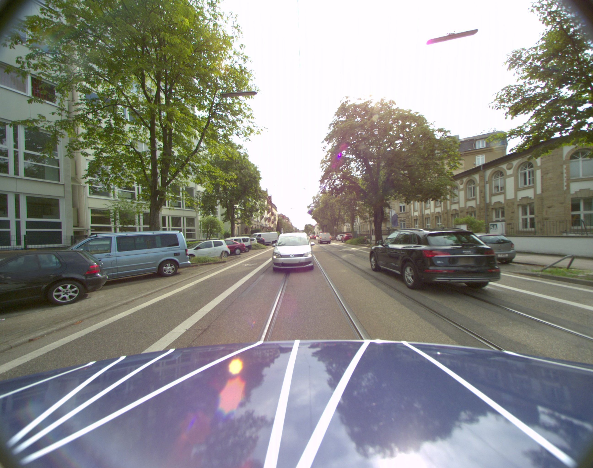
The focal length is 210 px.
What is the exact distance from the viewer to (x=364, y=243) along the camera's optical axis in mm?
29522

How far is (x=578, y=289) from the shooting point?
589 cm

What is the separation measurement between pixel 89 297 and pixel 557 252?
19.4m

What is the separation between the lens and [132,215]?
15907 mm

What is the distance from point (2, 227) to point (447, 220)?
37.8 m

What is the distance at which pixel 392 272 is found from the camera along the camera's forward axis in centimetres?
655

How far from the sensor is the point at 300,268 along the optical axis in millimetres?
8388

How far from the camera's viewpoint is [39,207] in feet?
47.3

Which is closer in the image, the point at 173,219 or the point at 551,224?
the point at 551,224

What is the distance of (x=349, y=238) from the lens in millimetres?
38110

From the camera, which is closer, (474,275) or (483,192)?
(474,275)

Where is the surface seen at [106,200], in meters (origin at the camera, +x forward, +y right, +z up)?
(17.17, -15.76, 2.96)

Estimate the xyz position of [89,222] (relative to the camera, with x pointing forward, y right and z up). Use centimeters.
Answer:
(1631, -1629, 112)

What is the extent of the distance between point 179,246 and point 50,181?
10325mm

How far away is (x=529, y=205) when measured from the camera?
17401 millimetres

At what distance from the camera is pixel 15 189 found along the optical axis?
35.7ft

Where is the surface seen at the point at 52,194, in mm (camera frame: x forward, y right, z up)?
(12012, -14122, 2409)

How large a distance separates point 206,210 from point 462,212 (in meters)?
28.6

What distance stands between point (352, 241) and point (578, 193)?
71.2ft

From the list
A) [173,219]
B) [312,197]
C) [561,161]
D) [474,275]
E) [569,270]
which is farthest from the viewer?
[312,197]

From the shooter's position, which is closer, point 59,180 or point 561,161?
point 59,180

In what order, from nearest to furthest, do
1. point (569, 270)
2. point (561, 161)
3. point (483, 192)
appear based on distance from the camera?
1. point (569, 270)
2. point (561, 161)
3. point (483, 192)

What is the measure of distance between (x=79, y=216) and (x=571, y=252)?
30.8 meters
